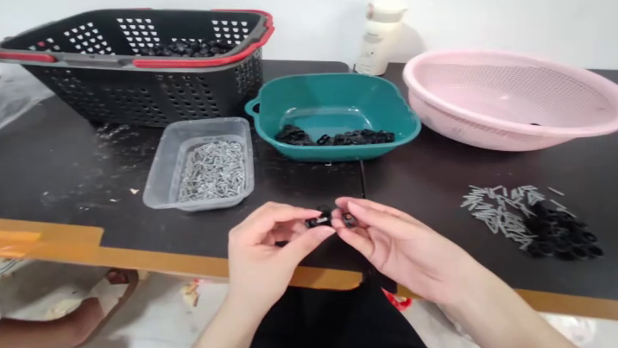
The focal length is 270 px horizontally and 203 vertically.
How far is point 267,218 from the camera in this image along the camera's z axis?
24.4cm

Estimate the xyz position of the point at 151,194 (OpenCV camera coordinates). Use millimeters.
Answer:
(-170, 28, 298)

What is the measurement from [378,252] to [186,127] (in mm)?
315

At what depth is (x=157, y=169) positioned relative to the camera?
32.2 centimetres

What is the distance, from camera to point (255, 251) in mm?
246

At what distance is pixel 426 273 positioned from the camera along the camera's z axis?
258 mm

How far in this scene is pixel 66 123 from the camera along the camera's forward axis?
441mm

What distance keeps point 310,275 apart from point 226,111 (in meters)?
0.29

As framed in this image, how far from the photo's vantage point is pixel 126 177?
0.38m

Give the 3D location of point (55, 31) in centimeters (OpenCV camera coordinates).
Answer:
(-40.1, -29.4, 35.6)

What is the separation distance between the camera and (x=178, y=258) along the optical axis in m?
0.31

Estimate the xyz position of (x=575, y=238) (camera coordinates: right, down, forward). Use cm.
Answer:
(28.6, 8.6, 34.5)

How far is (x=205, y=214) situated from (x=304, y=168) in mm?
151

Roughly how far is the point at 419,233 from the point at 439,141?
28.3 cm

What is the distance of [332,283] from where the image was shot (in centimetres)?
30.9

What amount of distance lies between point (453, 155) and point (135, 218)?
19.15 inches

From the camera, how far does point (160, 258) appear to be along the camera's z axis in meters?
0.31
